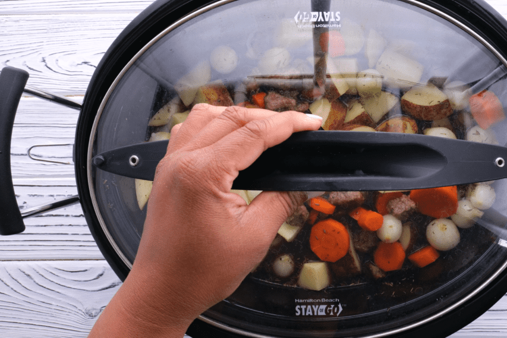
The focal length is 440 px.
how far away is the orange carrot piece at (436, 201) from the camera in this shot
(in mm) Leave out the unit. 354
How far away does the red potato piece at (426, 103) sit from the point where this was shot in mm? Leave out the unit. 347
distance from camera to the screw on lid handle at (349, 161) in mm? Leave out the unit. 316
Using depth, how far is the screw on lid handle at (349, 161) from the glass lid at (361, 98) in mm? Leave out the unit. 60
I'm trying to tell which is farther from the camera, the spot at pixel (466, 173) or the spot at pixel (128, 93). spot at pixel (128, 93)
